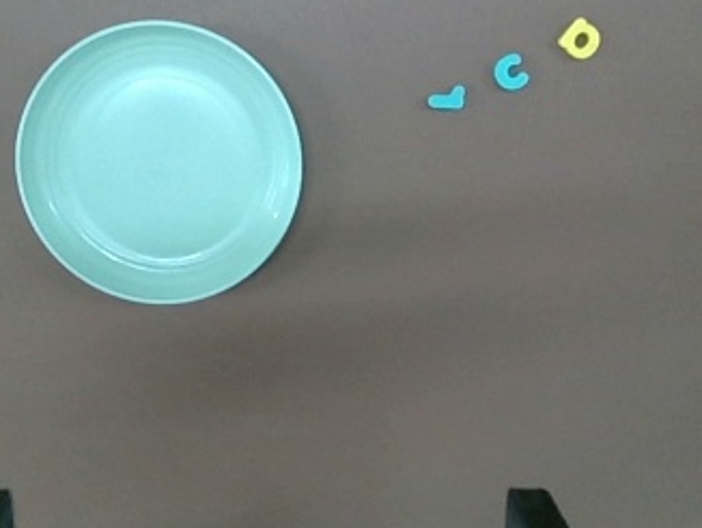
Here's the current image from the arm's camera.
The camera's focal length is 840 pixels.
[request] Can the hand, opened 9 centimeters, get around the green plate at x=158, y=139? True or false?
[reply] false
